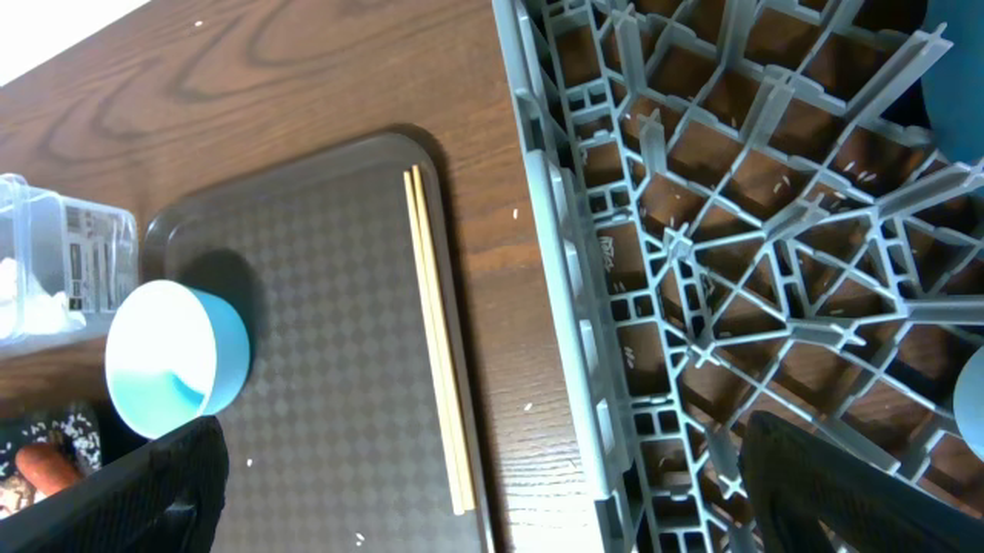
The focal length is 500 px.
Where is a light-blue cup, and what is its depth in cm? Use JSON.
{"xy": [179, 340], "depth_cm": 42.5}
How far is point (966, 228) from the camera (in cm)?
24.2
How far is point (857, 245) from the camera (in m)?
0.256
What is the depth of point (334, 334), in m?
0.381
